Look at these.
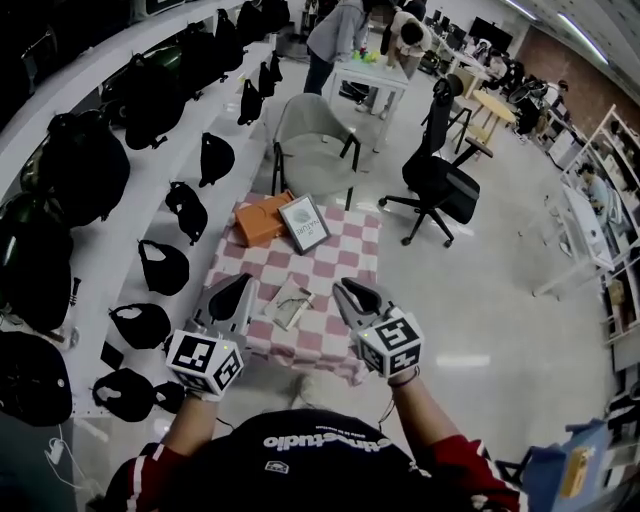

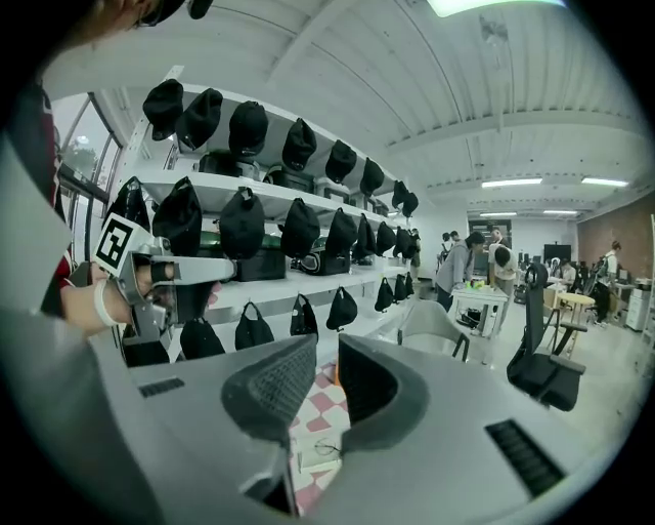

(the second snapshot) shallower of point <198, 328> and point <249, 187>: point <198, 328>
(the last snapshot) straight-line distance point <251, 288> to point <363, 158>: 40.0 inches
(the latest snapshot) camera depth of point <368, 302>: 66.0 inches
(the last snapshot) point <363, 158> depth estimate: 35.8 inches
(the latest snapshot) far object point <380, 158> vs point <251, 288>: point <380, 158>
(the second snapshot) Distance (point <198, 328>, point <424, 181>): 163.9 inches
